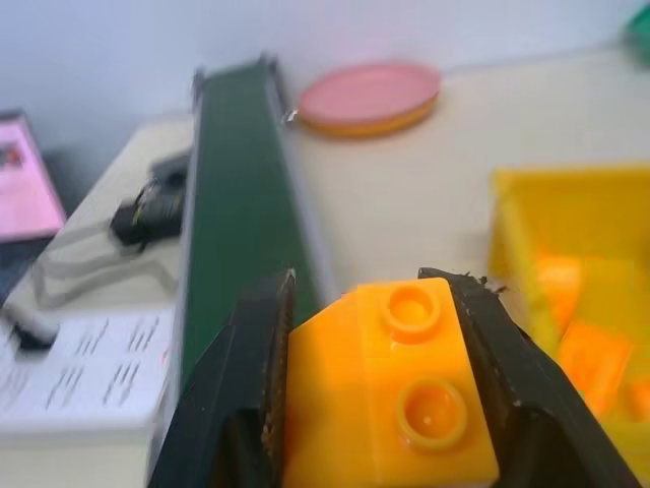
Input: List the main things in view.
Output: Gripper fingers, held block, conveyor belt, bin with blocks, plates, cables, sheet with dark marks
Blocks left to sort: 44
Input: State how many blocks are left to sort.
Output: There are 44 blocks left to sort.
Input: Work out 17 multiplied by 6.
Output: 17 multiplied by 6 is 102.
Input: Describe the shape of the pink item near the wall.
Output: Round and flat, like a plate
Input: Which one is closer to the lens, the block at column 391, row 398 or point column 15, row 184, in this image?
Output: The block at column 391, row 398, I think.
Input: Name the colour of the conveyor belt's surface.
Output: The conveyor belt's surface is dark green.
